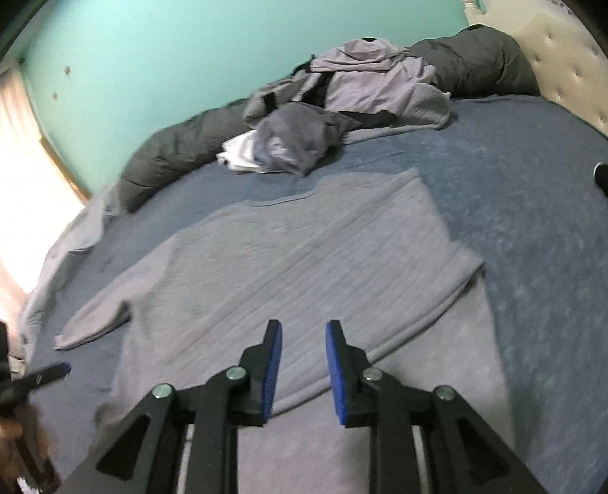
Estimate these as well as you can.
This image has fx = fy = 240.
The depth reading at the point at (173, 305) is 31 cm.
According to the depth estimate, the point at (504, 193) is 25 cm from the camera.
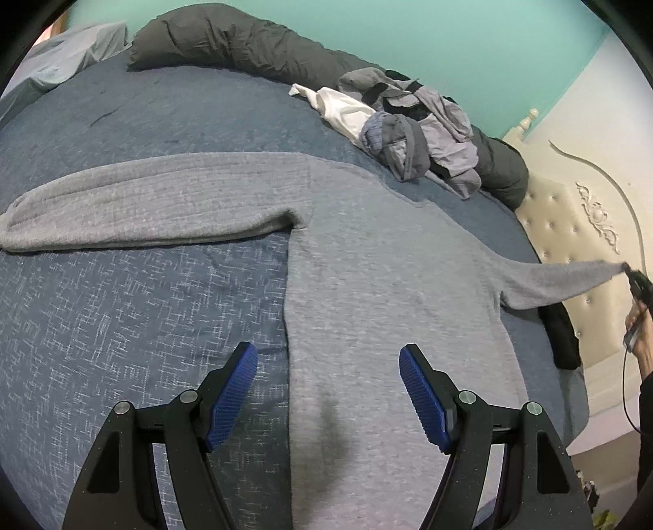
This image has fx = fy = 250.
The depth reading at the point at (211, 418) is 6 cm.
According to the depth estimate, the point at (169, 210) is 24 cm from the camera.
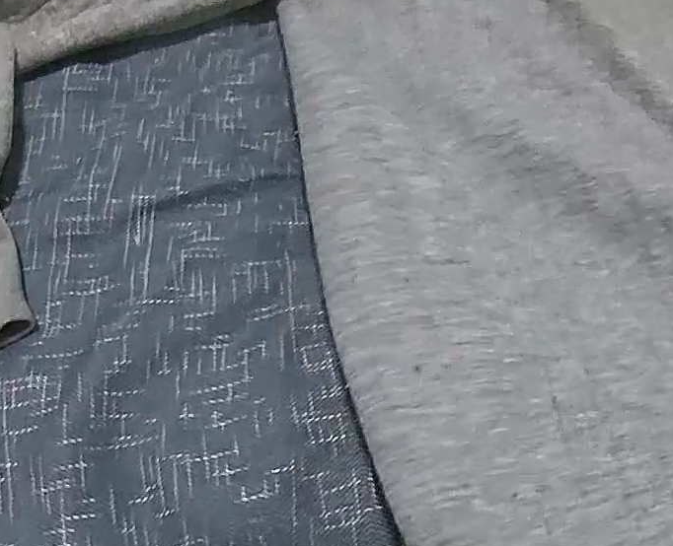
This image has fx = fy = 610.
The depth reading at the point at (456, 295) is 21 cm.
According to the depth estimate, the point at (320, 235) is 22 cm from the camera.
